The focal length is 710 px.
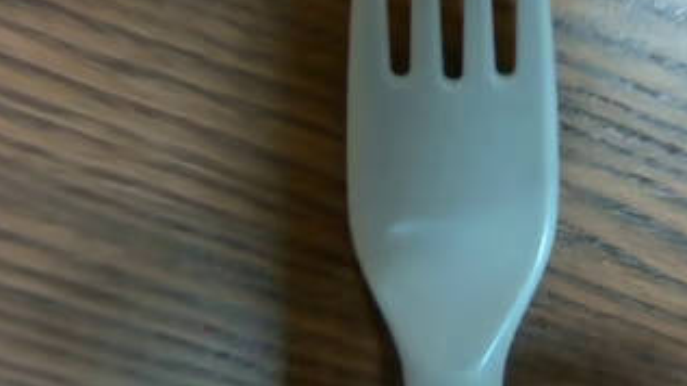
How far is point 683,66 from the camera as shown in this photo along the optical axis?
0.264 feet

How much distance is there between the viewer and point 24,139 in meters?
0.099

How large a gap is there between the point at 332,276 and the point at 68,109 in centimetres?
3.9

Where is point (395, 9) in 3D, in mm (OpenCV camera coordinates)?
(7, -22, 87)

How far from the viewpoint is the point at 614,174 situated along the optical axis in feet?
0.279

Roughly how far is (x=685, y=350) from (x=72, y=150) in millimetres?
85

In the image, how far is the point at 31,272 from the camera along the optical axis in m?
0.103

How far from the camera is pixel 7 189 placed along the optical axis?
0.331ft

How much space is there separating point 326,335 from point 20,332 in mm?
42

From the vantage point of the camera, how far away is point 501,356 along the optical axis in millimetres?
88

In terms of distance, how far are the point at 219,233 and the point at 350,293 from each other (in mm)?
19

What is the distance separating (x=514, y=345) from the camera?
0.306ft

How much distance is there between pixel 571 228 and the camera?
8.8cm

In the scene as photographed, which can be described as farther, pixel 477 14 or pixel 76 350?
pixel 76 350

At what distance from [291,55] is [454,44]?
0.020 metres

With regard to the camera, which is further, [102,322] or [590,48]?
[102,322]

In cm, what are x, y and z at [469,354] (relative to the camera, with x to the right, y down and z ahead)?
(1.6, 2.1, 8.8)

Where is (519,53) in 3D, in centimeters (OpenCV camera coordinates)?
(2.1, -1.7, 8.3)

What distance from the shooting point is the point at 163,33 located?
0.092 metres

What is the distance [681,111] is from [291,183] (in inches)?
1.98
